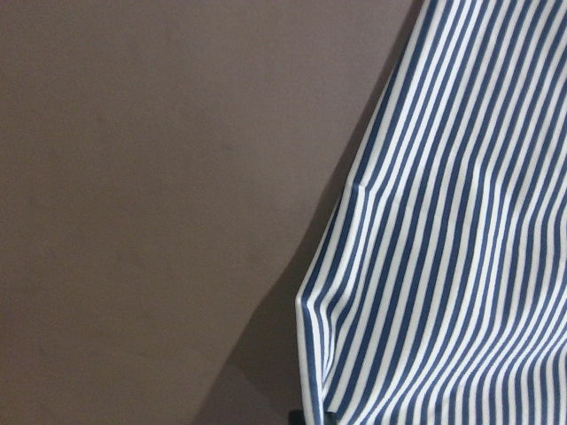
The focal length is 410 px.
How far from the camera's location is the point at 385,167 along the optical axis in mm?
175

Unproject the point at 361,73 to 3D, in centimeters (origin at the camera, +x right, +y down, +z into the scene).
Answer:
(3.2, -5.8, 17.1)

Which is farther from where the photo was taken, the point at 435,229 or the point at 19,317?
the point at 435,229

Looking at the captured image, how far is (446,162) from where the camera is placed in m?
0.18

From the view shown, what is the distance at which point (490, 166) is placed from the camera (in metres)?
0.18

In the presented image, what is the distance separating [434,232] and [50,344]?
0.16m

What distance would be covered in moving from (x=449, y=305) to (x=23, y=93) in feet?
0.62

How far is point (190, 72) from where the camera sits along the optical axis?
160 millimetres

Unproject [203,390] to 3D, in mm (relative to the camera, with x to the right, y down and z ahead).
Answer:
(-33, 73, 171)

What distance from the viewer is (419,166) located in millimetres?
179

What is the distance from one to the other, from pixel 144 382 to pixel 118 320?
28 mm

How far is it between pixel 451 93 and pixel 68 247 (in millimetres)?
170

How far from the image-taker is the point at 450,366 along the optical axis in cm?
18.2

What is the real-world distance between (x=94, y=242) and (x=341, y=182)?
0.10m

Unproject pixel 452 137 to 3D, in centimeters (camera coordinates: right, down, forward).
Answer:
(7.4, -3.4, 18.2)

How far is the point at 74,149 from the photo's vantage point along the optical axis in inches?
6.11

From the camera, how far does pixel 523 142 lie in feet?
0.62

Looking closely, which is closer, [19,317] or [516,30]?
[19,317]

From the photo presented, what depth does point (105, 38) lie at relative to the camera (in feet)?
0.51

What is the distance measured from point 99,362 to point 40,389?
24 millimetres

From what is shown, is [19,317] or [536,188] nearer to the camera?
[19,317]
